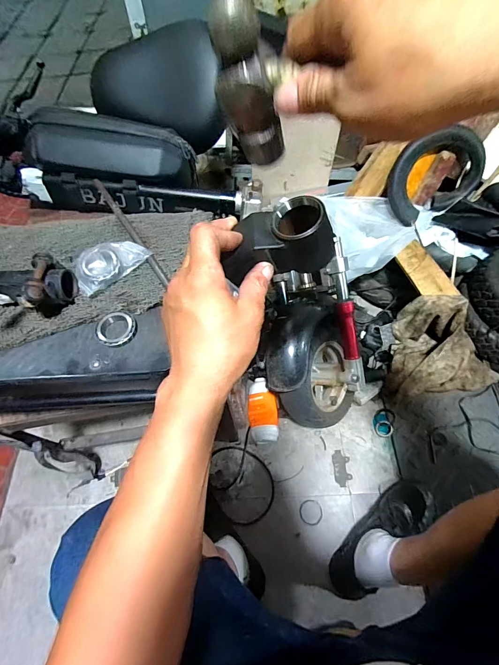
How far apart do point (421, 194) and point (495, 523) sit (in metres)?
0.810

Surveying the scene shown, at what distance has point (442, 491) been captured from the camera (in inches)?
30.01

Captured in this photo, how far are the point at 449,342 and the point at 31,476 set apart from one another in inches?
40.53

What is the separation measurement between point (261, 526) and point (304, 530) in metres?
0.097

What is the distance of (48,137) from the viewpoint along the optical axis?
573mm

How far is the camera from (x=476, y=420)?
2.655ft

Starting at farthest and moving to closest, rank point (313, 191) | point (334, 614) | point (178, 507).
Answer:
point (313, 191) → point (334, 614) → point (178, 507)

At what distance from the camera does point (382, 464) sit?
816mm

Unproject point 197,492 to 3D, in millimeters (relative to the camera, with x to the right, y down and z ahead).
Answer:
(-42, 127, 266)

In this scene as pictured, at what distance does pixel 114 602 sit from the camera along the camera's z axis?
0.223 metres

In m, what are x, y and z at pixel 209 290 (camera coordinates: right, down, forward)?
(-0.032, -0.034, 0.268)

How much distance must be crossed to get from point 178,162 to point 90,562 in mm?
613

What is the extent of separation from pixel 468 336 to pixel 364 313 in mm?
267

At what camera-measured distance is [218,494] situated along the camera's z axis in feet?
2.528

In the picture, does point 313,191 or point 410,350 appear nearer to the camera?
point 410,350

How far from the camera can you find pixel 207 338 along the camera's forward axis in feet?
0.875

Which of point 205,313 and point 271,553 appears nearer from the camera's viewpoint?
point 205,313

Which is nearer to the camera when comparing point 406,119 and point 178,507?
point 406,119

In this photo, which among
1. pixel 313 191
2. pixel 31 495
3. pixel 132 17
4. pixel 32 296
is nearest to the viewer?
pixel 32 296

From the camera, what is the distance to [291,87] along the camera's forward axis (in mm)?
211

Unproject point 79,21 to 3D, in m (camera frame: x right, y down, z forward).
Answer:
(-0.934, -1.714, 1.842)

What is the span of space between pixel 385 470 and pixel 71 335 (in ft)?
2.496

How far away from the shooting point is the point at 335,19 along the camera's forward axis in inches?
6.73
